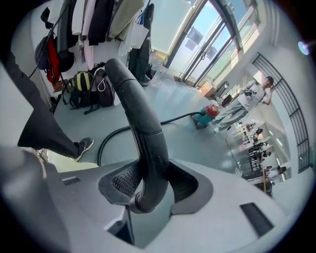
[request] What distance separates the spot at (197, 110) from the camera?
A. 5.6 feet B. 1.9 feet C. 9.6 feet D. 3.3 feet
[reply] A. 5.6 feet
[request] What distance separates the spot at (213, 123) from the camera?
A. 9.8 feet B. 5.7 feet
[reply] B. 5.7 feet
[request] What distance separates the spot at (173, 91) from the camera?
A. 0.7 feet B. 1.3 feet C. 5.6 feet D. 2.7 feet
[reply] C. 5.6 feet
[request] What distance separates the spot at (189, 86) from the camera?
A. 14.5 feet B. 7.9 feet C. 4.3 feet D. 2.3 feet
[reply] B. 7.9 feet
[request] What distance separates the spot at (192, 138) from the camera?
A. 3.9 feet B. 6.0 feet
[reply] A. 3.9 feet
